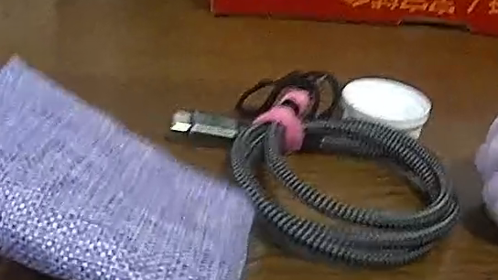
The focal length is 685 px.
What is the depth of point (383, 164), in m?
0.290
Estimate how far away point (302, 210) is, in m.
0.260
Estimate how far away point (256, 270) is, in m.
0.226
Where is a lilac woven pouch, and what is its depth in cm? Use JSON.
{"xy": [74, 194], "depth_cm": 17.8}
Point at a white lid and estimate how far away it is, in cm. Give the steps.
Pixel: (386, 102)
Opposite edges: (342, 91), (429, 116)
Span in the image = √((429 - 342)² + (116 - 91)²) = 91 px
Actual span ≈ 4.3 cm
Depth = focal length × actual span / span in the image = 685 × 4.3 / 91 = 32.4 cm
